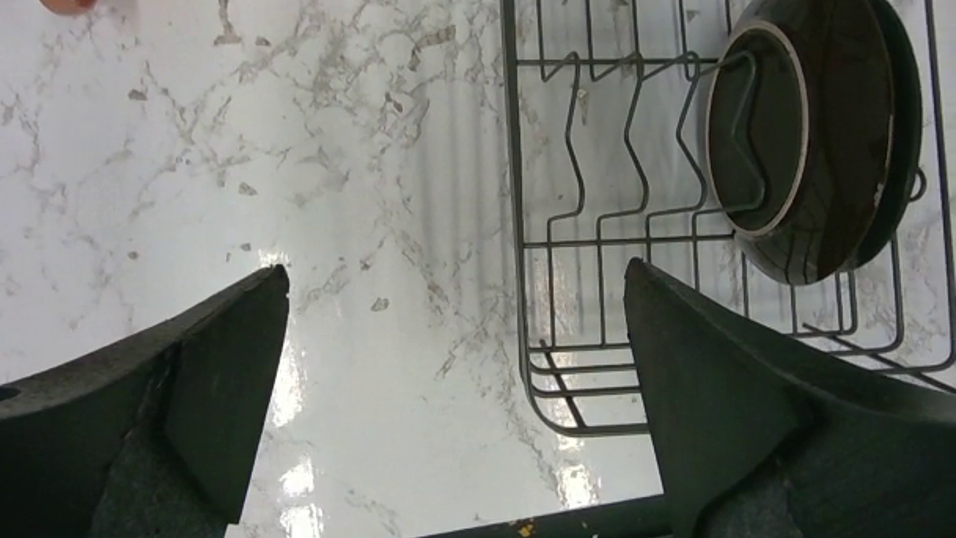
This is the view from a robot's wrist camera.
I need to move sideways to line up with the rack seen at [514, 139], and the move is 34 millimetres to the right.
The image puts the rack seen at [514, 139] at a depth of 370 millimetres.
